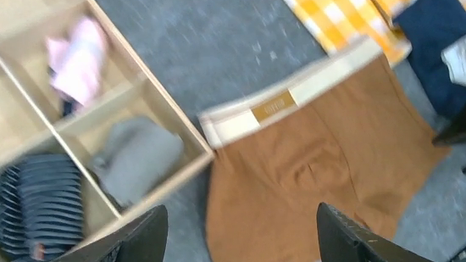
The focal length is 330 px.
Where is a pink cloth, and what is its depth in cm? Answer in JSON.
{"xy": [75, 59], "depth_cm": 34.0}
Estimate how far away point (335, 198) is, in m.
0.411
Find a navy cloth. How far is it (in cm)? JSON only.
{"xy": [30, 214], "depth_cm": 29.6}
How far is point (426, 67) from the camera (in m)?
0.472
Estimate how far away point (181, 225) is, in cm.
37.3
